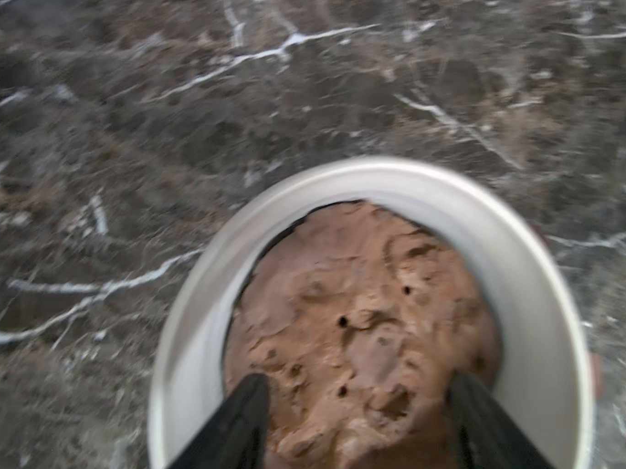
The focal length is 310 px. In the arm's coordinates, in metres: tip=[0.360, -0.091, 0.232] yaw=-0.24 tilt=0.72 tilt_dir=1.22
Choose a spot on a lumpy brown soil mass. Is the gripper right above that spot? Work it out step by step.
Lumpy brown soil mass: pixel (361, 318)
Where the gripper would land: (343, 338)
Error right in the picture ≈ 0.012 m
Error up in the picture ≈ 0.011 m
Picture right, in the arm's axes = (cos(yaw), sin(yaw)) = (cos(-0.24), sin(-0.24)) = (0.971, -0.238)
Picture up, in the arm's axes = (-sin(yaw), cos(yaw)) = (0.238, 0.971)
Move = error right × picture right + error up × picture up = 0.012 × (0.971, -0.238) + 0.011 × (0.238, 0.971) = (0.014, 0.008) m
New position = tip + move = (0.360, -0.091) + (0.014, 0.008) = (0.374, -0.083) m
Distance to move = √(0.014² + 0.008²) = 0.016 m
Lined up (within 0.02 m)? 0.016 < 0.02, so yes
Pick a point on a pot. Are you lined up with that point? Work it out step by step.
Pot: pixel (544, 390)
Where the gripper would land: (343, 338)
Error right in the picture ≈ 0.109 m
Error up in the picture ≈ -0.024 m
Picture right, in the arm's axes = (cos(yaw), sin(yaw)) = (cos(-0.24), sin(-0.24)) = (0.971, -0.238)
Picture up, in the arm's axes = (-sin(yaw), cos(yaw)) = (0.238, 0.971)
Move = error right × picture right + error up × picture up = 0.109 × (0.971, -0.238) + (-0.024) × (0.238, 0.971) = (0.100, -0.049) m
New position = tip + move = (0.360, -0.091) + (0.100, -0.049) = (0.460, -0.140) m
Distance to move = √(0.100² + (-0.049)²) = 0.111 m
Lined up (within 0.02 m)? 0.111 ≥ 0.02, so no
